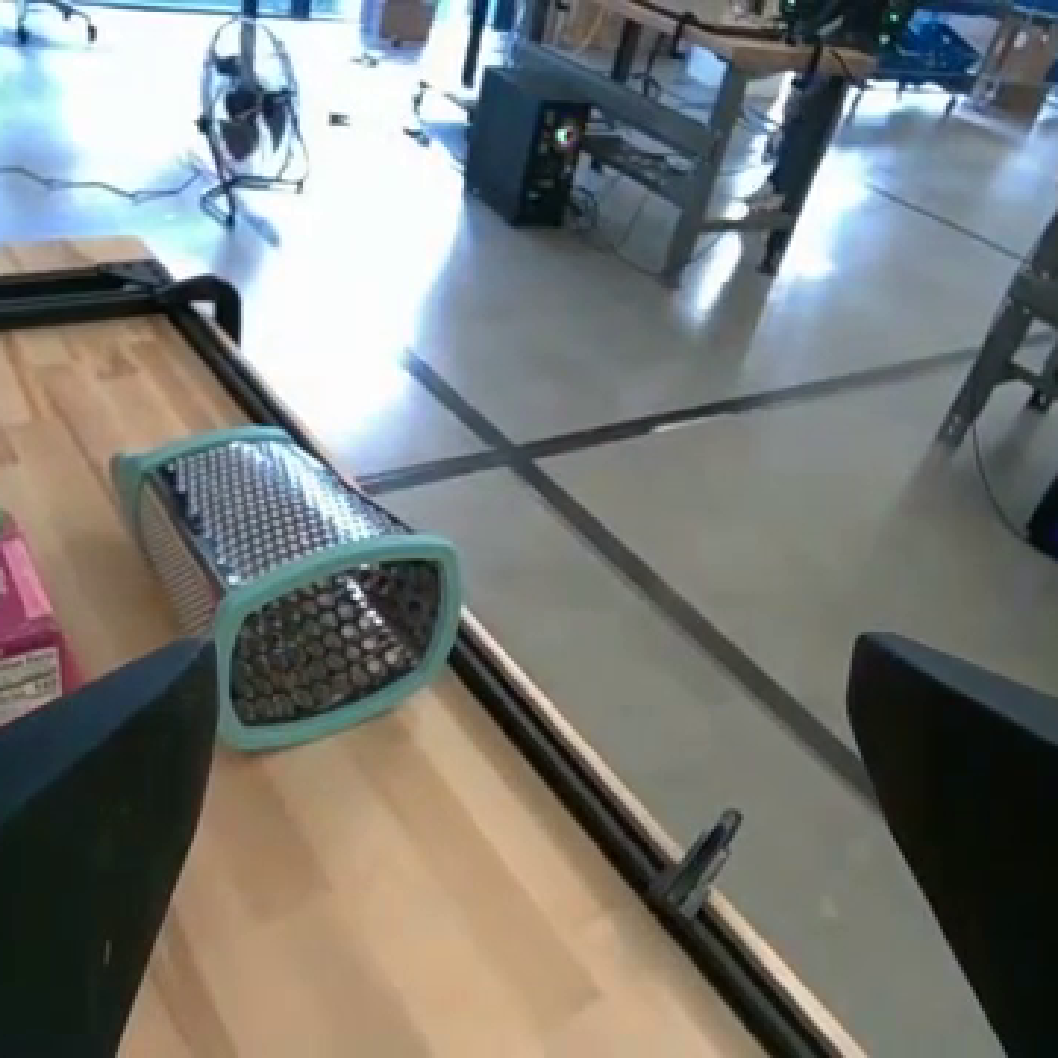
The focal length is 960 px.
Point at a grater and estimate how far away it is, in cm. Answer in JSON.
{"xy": [268, 577], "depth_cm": 47.8}
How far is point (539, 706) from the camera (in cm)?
58.3
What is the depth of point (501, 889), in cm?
49.8
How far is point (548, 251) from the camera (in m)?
3.56
